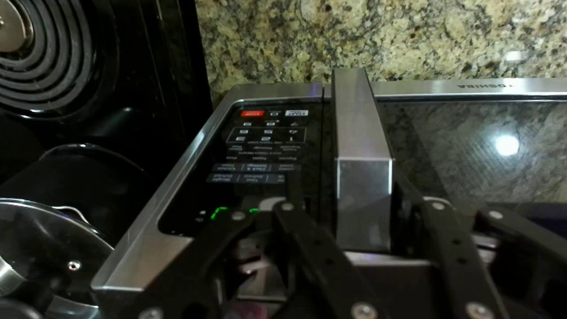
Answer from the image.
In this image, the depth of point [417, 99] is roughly 310 mm.
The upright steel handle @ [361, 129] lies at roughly 174 mm from the camera.
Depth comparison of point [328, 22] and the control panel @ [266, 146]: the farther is point [328, 22].
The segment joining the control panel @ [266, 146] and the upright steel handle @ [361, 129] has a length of 88 mm.
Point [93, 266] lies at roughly 327 mm from the camera.
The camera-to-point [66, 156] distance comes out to 373 mm.
